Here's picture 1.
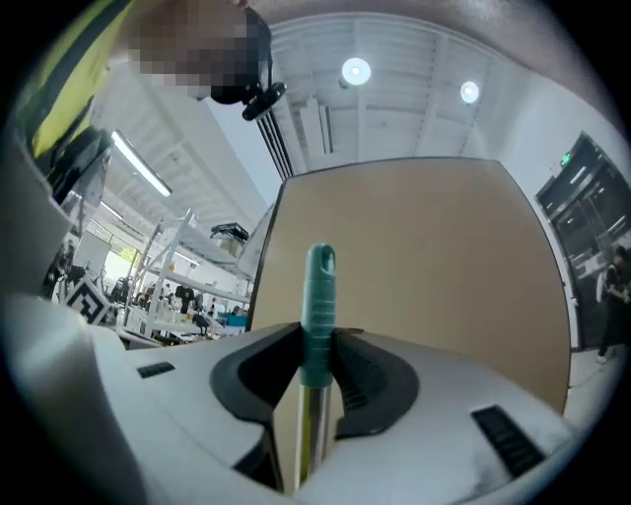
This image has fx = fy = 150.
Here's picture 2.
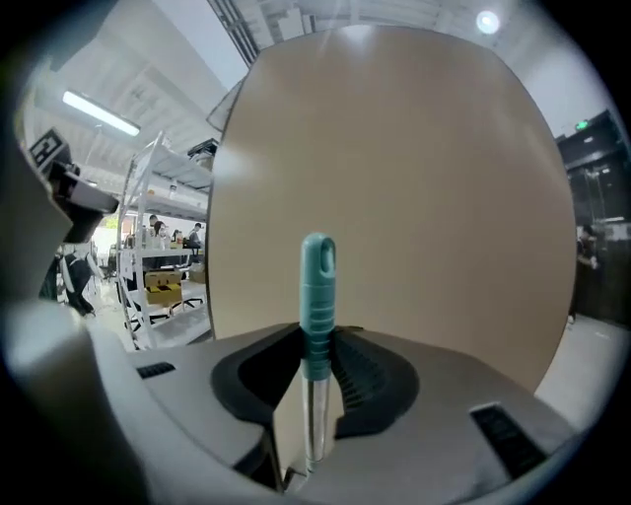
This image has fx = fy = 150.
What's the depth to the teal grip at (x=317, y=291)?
Approx. 9.3cm.
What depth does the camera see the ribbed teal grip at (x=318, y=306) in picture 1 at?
Approx. 9.5cm.
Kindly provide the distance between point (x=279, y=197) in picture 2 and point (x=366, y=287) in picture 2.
Approx. 17.7cm.
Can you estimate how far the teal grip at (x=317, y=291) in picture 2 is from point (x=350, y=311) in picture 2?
Approx. 11.3cm.
